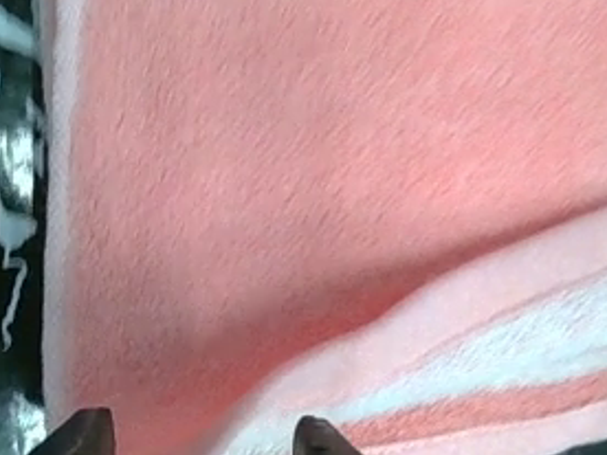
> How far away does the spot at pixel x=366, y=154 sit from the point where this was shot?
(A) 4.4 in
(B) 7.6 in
B
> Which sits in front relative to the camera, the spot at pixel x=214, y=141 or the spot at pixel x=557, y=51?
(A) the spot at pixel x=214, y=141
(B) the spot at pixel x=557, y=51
A
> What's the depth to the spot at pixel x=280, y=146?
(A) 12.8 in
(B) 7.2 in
B
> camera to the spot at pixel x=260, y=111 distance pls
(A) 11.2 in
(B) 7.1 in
B
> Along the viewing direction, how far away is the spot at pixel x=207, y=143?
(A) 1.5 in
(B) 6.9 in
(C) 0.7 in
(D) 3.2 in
B
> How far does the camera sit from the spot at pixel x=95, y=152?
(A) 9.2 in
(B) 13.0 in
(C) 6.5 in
C
